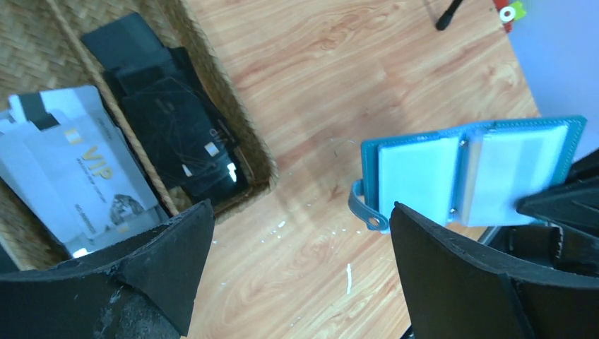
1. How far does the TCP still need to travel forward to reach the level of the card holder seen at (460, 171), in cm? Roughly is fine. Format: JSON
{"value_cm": 7}
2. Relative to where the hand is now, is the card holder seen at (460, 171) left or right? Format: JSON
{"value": "right"}
